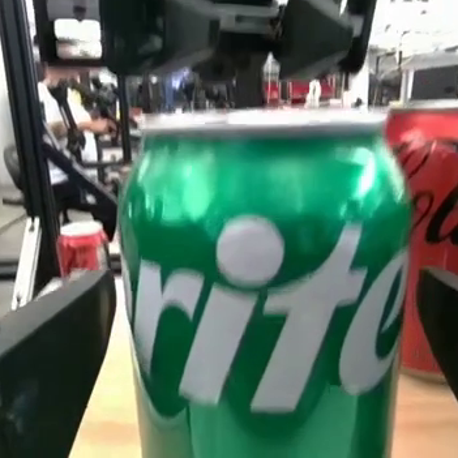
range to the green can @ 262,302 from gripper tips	3.3 centimeters
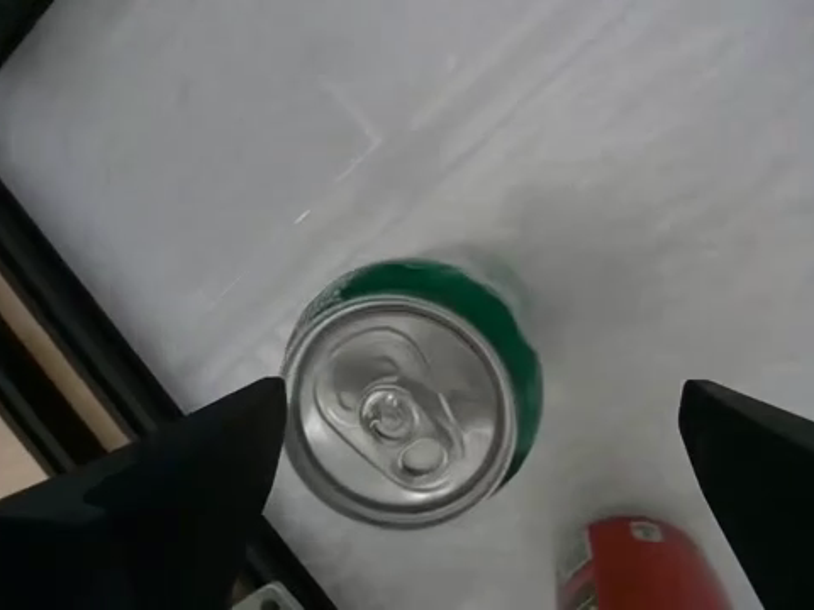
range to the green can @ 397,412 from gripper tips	1.7 centimeters
